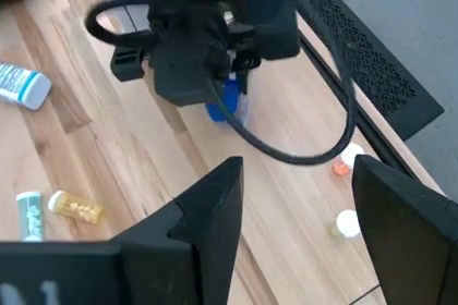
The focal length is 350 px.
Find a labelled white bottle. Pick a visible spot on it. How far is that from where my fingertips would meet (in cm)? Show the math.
Where the fingertips would meet: at (298, 171), depth ≈ 10.9 cm
Labelled white bottle: at (13, 85), depth ≈ 48.8 cm
Ahead = object depth − fingertip depth = 48.8 − 10.9 = 37.9 cm
Right of the fingertips ≈ -36.0 cm
Down from the fingertips ≈ -5.4 cm
Total distance = √(ahead² + right² + down²) = √(37.9² + (-36.0)² + (-5.4)²) = 52.6 cm
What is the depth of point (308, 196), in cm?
43.3
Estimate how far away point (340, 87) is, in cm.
52.3
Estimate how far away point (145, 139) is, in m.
0.503
